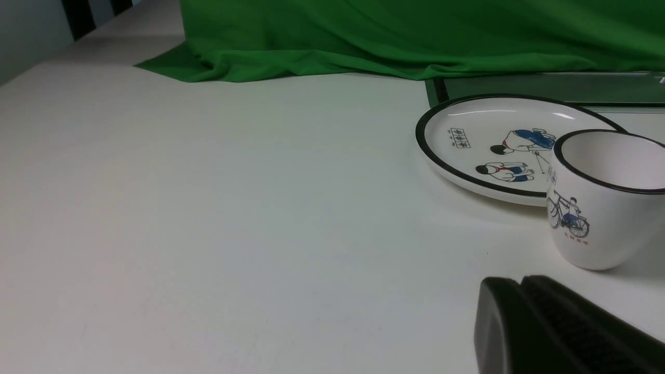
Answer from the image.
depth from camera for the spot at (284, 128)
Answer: 50.4 centimetres or so.
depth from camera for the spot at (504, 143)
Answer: 45.0 centimetres or so.
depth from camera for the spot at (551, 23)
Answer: 57.7 centimetres or so.
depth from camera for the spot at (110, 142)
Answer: 49.0 centimetres or so.
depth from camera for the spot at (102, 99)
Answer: 57.9 centimetres or so.
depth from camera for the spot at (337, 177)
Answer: 42.0 centimetres or so.
